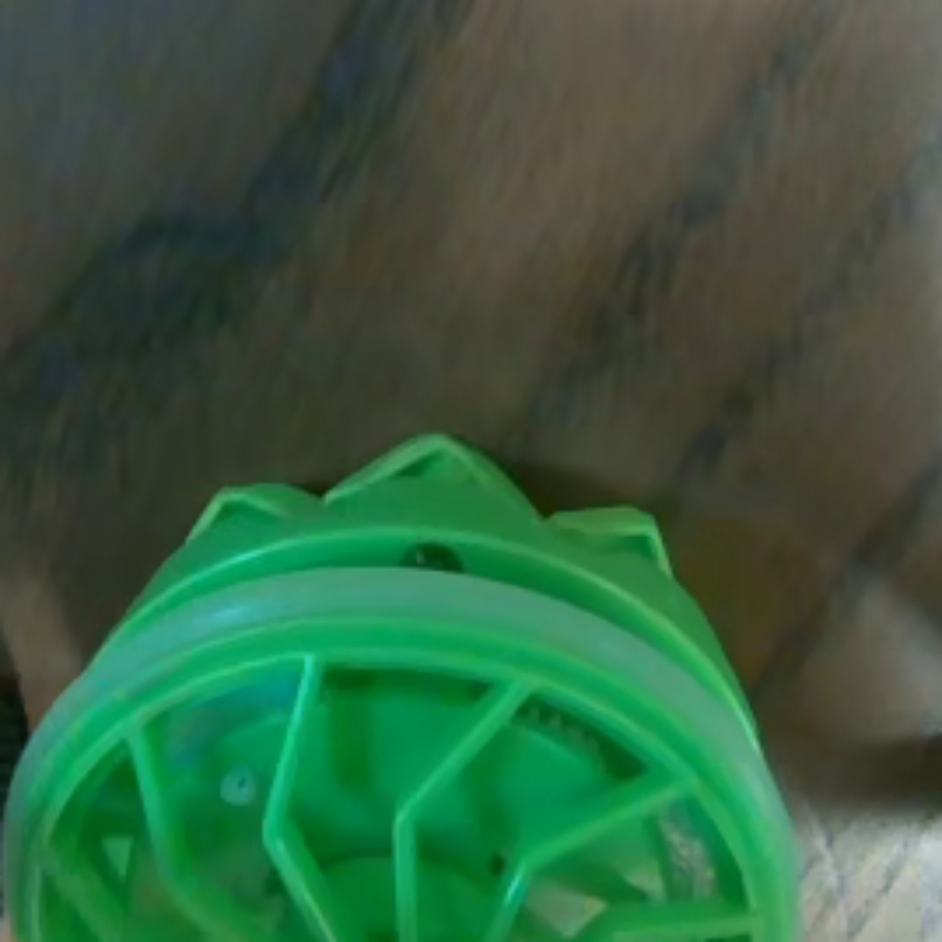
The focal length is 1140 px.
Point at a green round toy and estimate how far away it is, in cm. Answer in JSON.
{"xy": [393, 793], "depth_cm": 6.7}
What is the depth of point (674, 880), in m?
0.071
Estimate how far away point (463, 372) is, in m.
0.082
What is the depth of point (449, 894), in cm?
6.8
